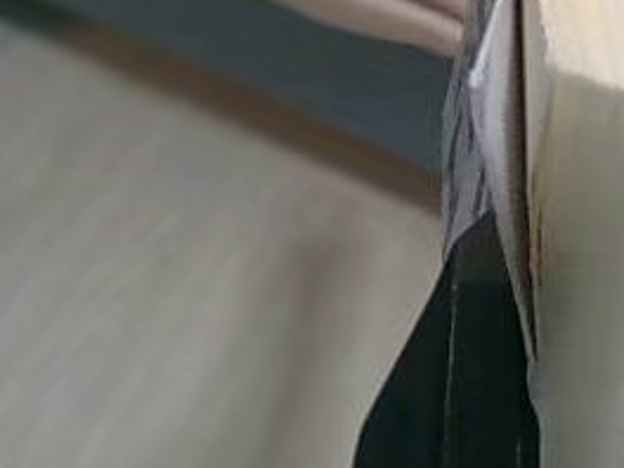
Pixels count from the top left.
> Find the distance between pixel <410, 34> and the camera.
0.516 m.
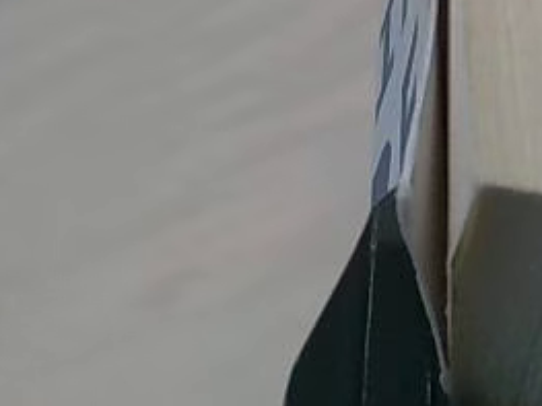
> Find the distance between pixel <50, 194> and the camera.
0.412 m.
